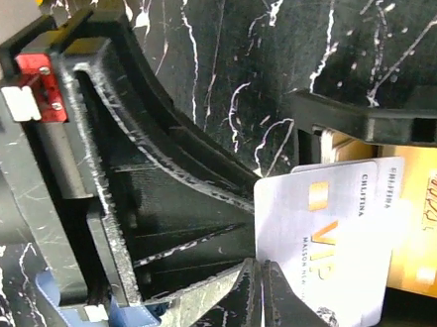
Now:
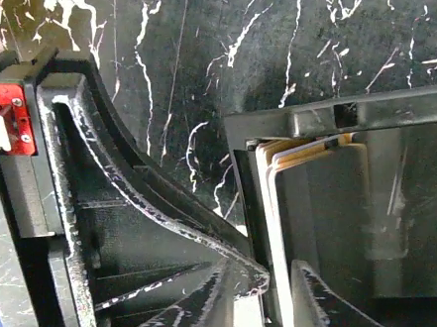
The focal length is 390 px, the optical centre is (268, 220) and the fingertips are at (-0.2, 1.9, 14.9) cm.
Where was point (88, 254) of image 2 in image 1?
[124, 214]
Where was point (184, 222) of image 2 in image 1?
[216, 184]
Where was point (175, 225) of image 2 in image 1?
[206, 187]
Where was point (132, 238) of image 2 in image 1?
[167, 199]
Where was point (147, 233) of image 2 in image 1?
[181, 194]
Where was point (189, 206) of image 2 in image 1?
[226, 167]
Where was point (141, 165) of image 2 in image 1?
[176, 127]
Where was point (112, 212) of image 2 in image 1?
[146, 174]
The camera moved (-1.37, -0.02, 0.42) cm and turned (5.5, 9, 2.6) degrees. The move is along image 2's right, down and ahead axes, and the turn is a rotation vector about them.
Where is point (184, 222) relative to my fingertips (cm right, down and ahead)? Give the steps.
In image 1: (216, 184)
Lens distortion: small
Corrected for the turn = (216, 184) rotated by (-5.5, -9, -2.6) degrees = (151, 225)
Parallax in x = 151 - 184 = -33 px
Pixels from centre = 151 - 268 = -117 px
Depth = (focal length * move right - pixels from centre * move ahead) / parallax = (390 * (-1.37) - (-117) * 0.42) / (-33) = (-534.3 - (-49.14)) / (-33) = -485.16 / (-33) = 14.7 cm
Right of the camera = (x - centre x) * depth / focal length = (184 - 268) * 14.7 / 390 = -3.2 cm
Down from the camera = (y - centre y) * depth / focal length = (222 - 220) * 14.7 / 390 = 0.1 cm
From the fingertips = (right, down, depth) - fingertips = (-3.2, 0.1, 14.7) - (-0.2, 1.9, 14.9) = (-3.0, -1.8, -0.2) cm
Between the fingers? maybe
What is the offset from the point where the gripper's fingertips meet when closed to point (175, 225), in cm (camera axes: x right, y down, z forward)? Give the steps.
In image 1: (206, 187)
Lens distortion: small
Corrected for the turn = (206, 187) rotated by (-5.5, -9, -2.6) degrees = (141, 228)
Parallax in x = 141 - 175 = -34 px
Pixels from centre = 141 - 268 = -127 px
Depth = (focal length * move right - pixels from centre * move ahead) / parallax = (390 * (-1.37) - (-127) * 0.42) / (-34) = (-534.3 - (-53.34)) / (-34) = -480.96 / (-34) = 14.1 cm
Right of the camera = (x - centre x) * depth / focal length = (175 - 268) * 14.1 / 390 = -3.4 cm
Down from the camera = (y - centre y) * depth / focal length = (225 - 220) * 14.1 / 390 = 0.2 cm
From the fingertips = (right, down, depth) - fingertips = (-3.4, 0.2, 14.1) - (-0.2, 1.9, 14.9) = (-3.2, -1.7, -0.8) cm
Between the fingers? maybe
